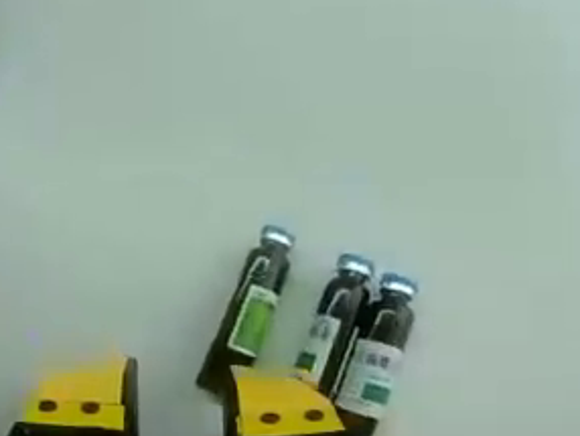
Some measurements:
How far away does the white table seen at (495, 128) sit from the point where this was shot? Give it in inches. 7.2 inches.
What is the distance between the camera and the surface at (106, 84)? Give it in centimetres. It's roughly 24.3 centimetres from the lens.
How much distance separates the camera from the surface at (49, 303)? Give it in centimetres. 18.6 centimetres, roughly.
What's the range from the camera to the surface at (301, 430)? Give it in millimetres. It's 81 millimetres away.
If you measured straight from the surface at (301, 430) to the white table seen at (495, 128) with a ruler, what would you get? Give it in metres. Straight line: 0.162 metres.
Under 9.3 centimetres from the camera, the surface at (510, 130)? no
